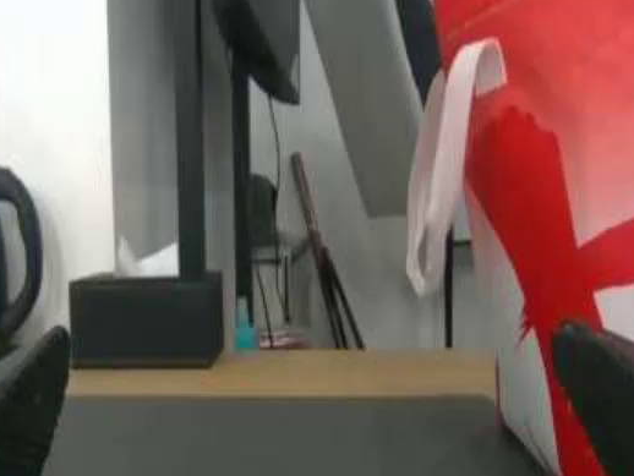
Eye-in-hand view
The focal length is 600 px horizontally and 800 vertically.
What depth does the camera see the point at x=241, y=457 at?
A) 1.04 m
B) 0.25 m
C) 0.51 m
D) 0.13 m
C) 0.51 m
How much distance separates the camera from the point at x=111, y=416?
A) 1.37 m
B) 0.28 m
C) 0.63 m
C) 0.63 m
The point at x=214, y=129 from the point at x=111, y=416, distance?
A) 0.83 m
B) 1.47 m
A) 0.83 m
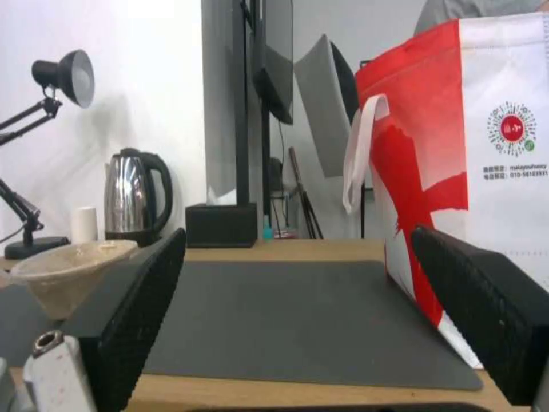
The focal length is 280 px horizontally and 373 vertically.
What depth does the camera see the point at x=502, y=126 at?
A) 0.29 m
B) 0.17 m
A) 0.29 m
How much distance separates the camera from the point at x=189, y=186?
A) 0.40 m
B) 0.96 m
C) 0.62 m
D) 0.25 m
B) 0.96 m
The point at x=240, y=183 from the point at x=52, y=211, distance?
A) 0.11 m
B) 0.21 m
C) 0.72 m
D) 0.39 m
C) 0.72 m
